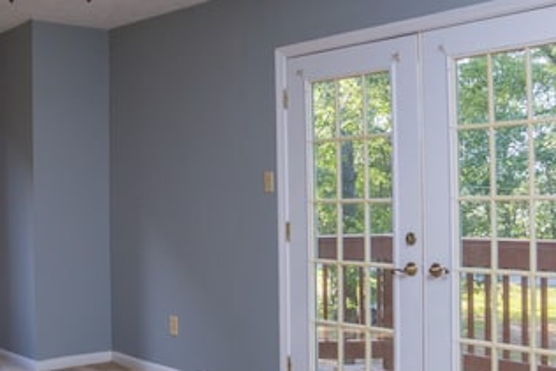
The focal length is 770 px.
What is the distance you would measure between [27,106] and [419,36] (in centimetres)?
302

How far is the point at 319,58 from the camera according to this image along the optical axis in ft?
14.2

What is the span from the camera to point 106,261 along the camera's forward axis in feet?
19.0

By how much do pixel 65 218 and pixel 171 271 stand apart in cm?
95

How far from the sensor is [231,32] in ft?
15.9

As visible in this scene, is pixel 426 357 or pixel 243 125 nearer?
pixel 426 357

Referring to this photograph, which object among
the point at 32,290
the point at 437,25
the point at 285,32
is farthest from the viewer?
the point at 32,290

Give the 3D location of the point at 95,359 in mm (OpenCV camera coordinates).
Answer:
(-1371, 1310, 5685)

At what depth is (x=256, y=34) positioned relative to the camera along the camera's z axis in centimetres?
468

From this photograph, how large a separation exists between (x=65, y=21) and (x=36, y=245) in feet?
5.41

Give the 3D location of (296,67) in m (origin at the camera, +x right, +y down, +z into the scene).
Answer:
(0.10, -0.68, 4.46)

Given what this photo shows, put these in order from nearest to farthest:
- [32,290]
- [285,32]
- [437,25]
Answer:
[437,25] → [285,32] → [32,290]

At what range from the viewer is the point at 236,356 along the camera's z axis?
478 centimetres

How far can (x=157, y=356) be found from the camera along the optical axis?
5.36m

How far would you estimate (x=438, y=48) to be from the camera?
12.5ft

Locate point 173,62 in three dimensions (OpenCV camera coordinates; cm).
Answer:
(-73, -85, 527)

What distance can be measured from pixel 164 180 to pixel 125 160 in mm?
521

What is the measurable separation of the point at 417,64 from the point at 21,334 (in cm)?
352

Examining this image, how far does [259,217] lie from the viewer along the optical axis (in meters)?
4.66

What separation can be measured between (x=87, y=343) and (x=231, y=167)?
1898 millimetres

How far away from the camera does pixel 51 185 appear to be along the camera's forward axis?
5.51 meters
